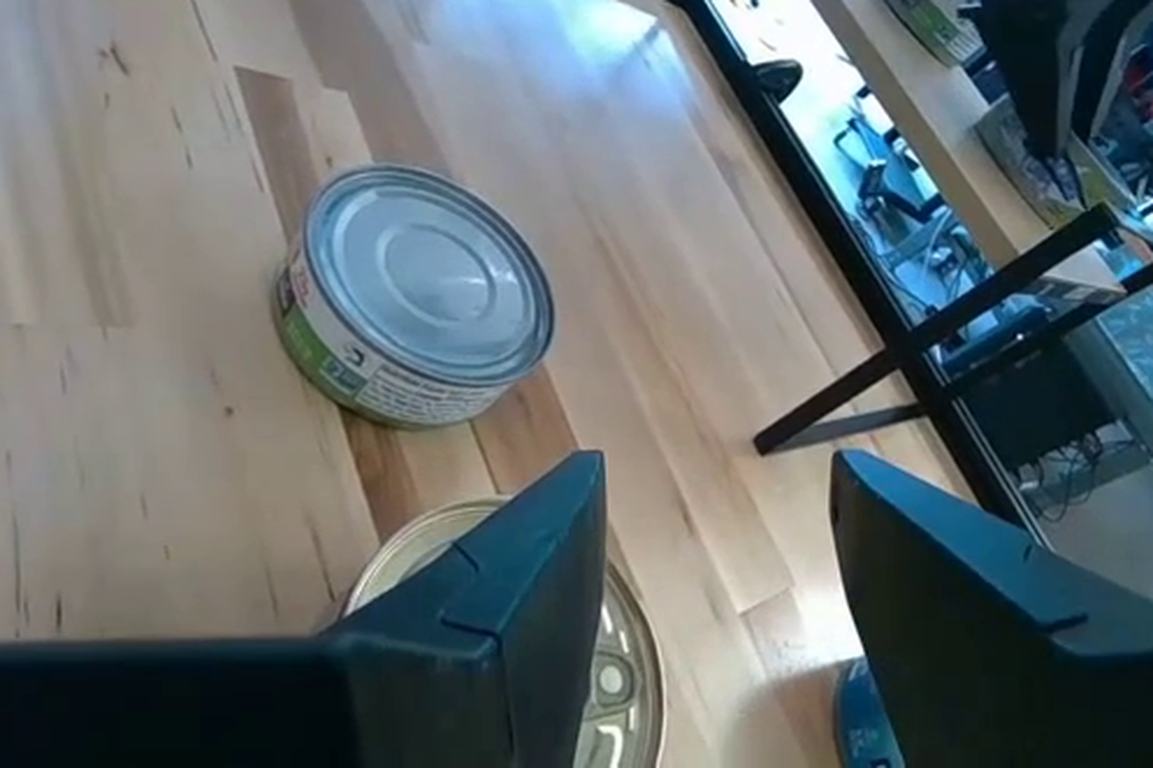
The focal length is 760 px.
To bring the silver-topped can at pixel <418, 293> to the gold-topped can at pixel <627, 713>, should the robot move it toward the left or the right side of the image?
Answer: right
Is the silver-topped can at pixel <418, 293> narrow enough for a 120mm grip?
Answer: Yes
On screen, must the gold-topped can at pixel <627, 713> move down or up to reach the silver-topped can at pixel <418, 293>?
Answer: up
